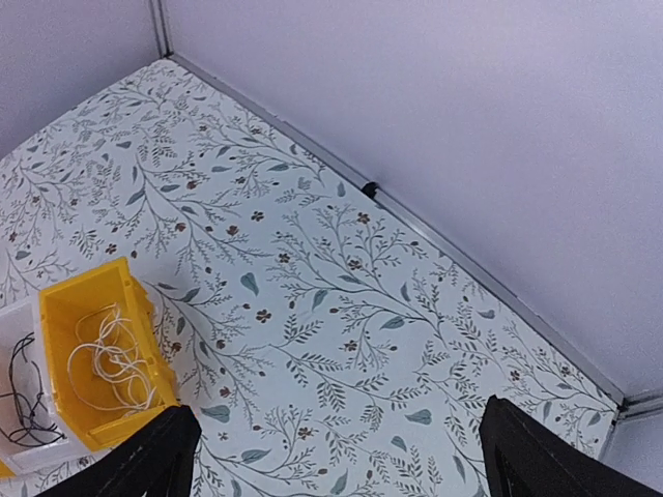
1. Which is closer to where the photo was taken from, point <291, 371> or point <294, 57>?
point <291, 371>
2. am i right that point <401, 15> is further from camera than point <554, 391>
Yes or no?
no
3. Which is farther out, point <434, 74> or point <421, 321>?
point <421, 321>
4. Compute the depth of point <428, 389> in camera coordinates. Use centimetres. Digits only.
38.0
